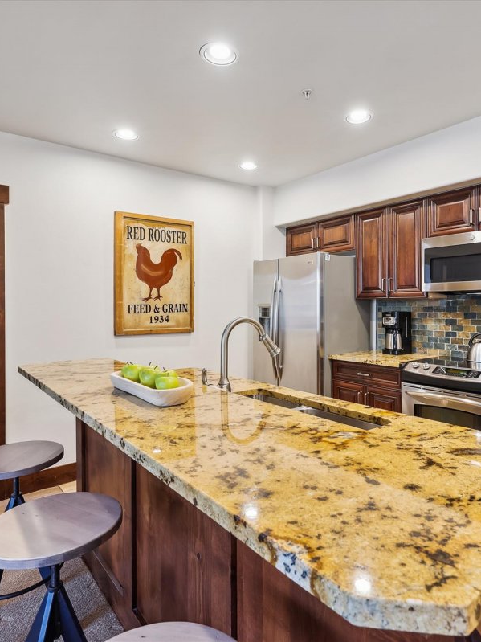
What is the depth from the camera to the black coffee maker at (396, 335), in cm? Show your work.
Edges: (396, 311), (396, 354)
Physical size across the view ≈ 37.2 cm
Size in the image = 354 − 311 = 43 px
Focal length ≈ 440 px
Distance from the camera = focal length × physical size / size in the image = 440 × 37.2 / 43 = 380.7 cm
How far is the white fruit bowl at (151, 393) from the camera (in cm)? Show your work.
Edges: (111, 384), (194, 392)
Physical size across the view ≈ 28.8 cm
Size in the image = √((194 − 111)² + (392 − 384)²) = 83 px
Distance from the camera = focal length × physical size / size in the image = 440 × 28.8 / 83 = 152.7 cm
